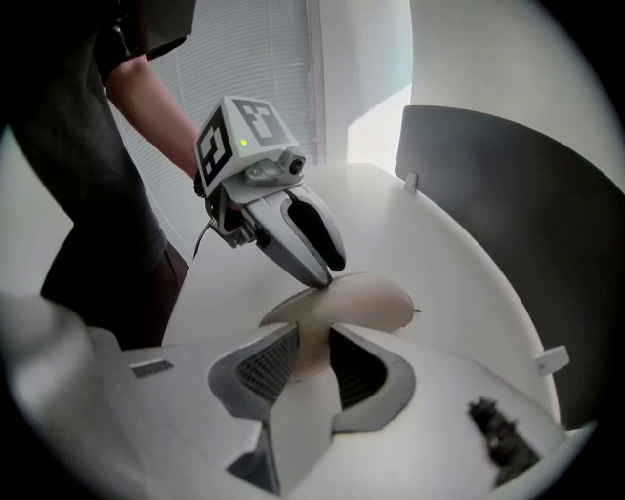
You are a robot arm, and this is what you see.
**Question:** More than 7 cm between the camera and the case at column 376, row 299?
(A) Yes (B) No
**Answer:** A

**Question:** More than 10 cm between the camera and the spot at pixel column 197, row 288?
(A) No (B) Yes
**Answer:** B

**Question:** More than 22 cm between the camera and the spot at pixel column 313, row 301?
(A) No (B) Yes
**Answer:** A

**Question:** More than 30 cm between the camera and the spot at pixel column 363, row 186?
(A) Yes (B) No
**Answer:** A

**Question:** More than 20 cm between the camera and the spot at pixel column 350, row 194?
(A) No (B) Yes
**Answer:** B

